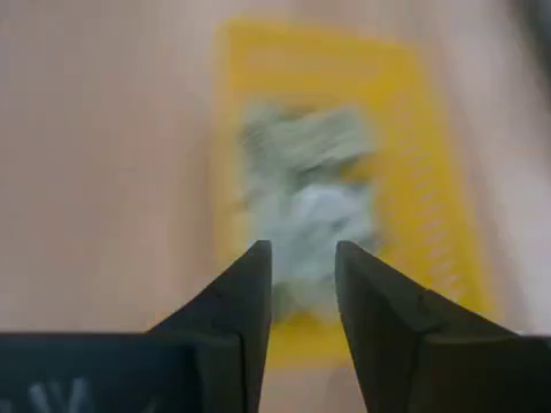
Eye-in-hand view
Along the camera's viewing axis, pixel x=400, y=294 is 7.4 cm out.
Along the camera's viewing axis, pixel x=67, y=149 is 18.3 cm out.
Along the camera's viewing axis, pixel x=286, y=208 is 19.0 cm out.
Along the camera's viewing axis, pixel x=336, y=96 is 22.2 cm out.
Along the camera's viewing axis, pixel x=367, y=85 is 21.8 cm out.
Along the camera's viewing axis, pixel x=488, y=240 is 24.9 cm out.
